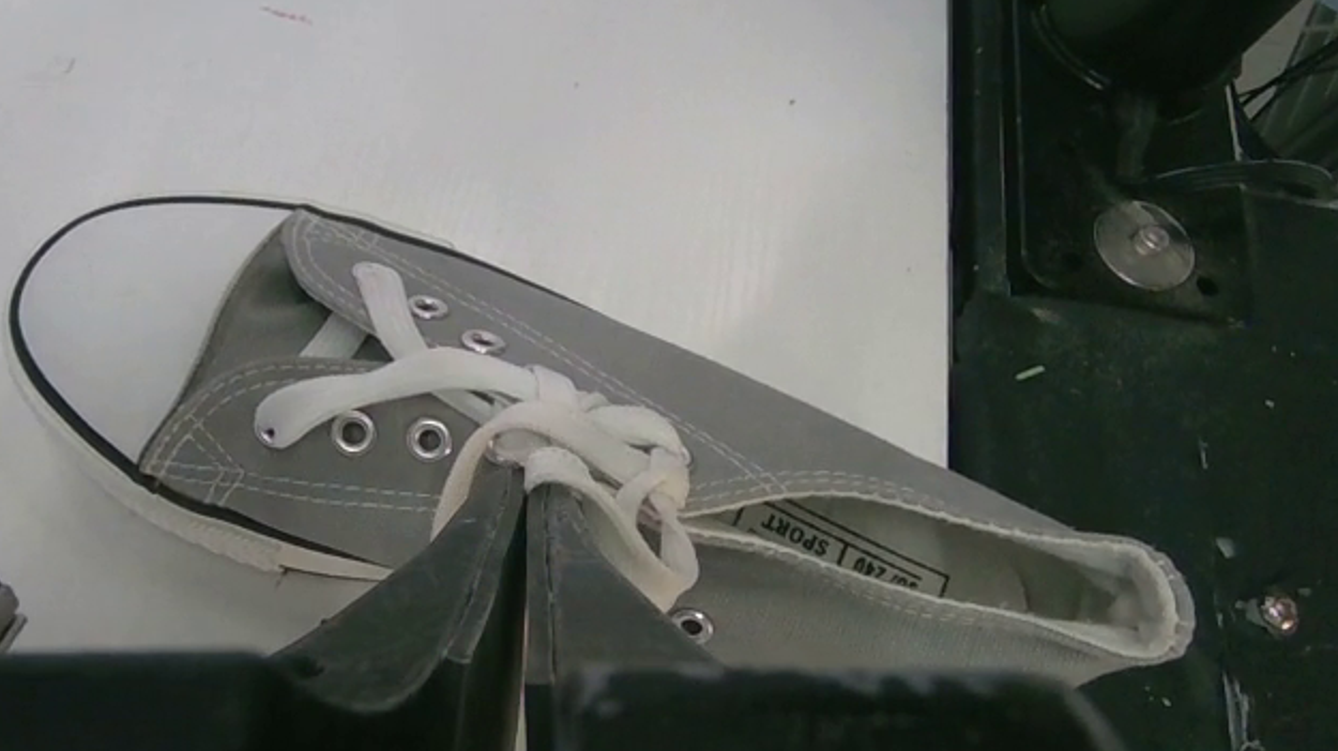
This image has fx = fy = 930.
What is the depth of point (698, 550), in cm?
17.5
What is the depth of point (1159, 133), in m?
0.29
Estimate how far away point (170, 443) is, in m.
0.20
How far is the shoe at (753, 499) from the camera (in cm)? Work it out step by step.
True span ~ 24.3 cm
Edge pixels: (8, 320), (1190, 605)
Span in pixels = sqrt((1190 - 8)**2 + (605 - 320)**2) = 1216 px
Depth = focal length * true span / span in pixels = 930 * 24.3 / 1216 = 18.6 cm
